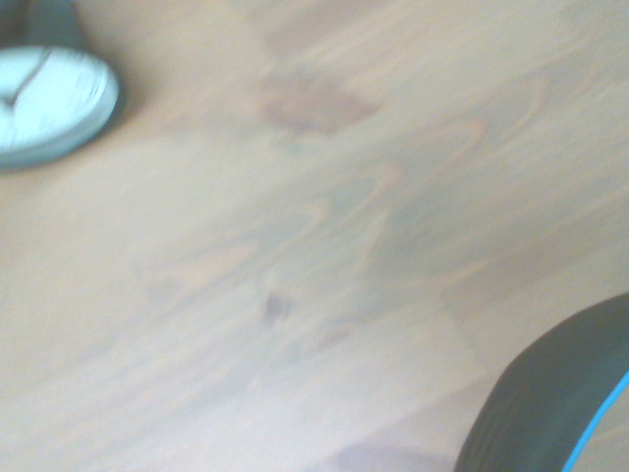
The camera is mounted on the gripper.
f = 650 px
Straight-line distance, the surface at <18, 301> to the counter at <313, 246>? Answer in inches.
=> 5.8 in
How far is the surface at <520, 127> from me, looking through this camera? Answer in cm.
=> 31.6 cm
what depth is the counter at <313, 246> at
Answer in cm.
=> 31.5 cm
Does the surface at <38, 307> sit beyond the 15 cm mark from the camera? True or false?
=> True
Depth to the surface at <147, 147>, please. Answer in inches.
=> 13.2 in
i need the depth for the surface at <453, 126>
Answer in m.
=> 0.319 m
